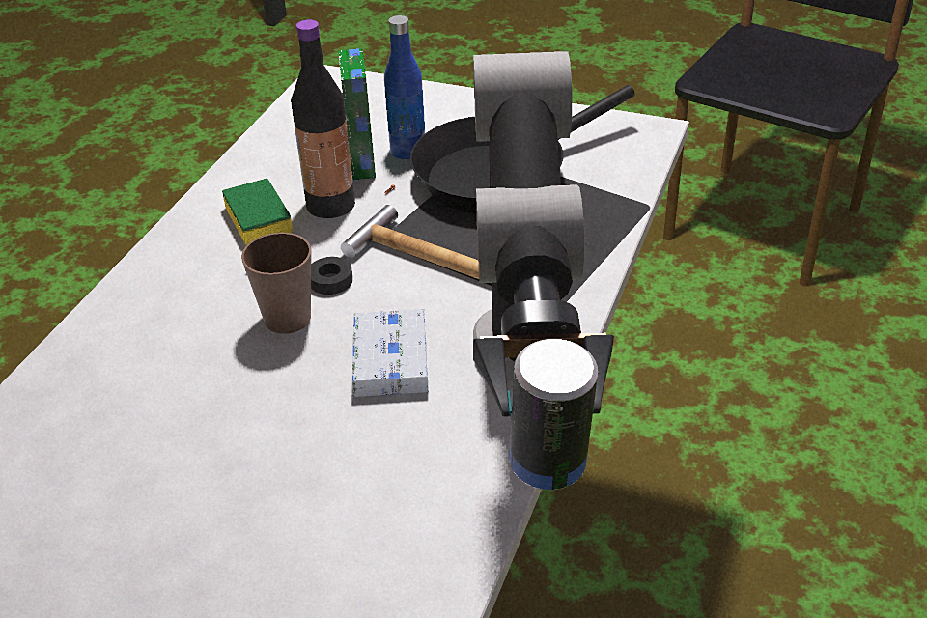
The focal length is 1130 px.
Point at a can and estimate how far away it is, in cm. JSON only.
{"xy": [551, 412], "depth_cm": 87.8}
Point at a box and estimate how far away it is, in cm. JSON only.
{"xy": [357, 113], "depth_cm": 173.0}
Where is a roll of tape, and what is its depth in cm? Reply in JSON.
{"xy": [334, 281], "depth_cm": 157.7}
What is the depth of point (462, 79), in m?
3.753
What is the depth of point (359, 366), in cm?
142.8
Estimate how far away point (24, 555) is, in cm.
125.1
